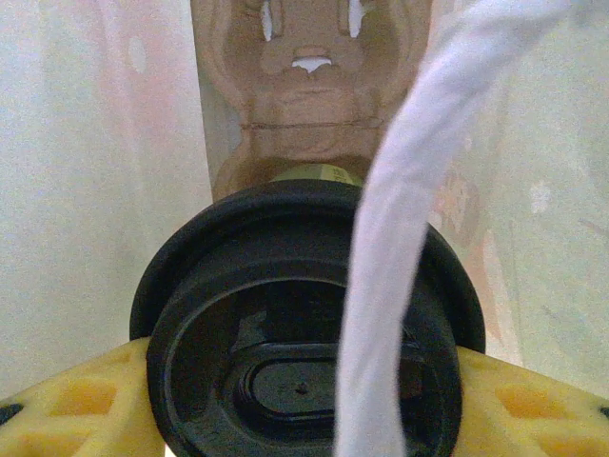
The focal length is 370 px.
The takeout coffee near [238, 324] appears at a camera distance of 81 mm.
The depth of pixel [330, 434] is 89 mm.
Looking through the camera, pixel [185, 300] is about 73 mm away.
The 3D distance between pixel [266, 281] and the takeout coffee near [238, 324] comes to 16 mm.
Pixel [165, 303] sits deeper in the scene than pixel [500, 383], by 21 mm.
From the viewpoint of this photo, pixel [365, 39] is 175 mm away.
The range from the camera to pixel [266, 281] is 72 mm.
